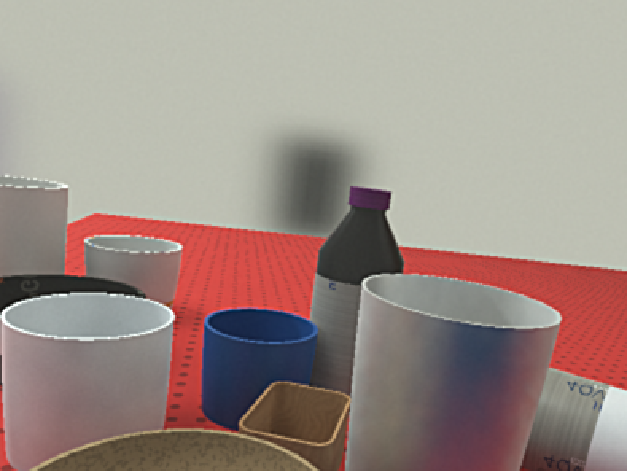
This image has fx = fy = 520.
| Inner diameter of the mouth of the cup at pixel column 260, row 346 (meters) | 0.07 |
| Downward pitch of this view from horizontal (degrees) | 7 |
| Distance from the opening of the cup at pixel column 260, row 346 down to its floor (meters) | 0.06 |
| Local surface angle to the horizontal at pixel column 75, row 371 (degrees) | 89 |
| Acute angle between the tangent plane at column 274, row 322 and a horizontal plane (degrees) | 89 |
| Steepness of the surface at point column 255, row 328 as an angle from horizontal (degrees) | 89 |
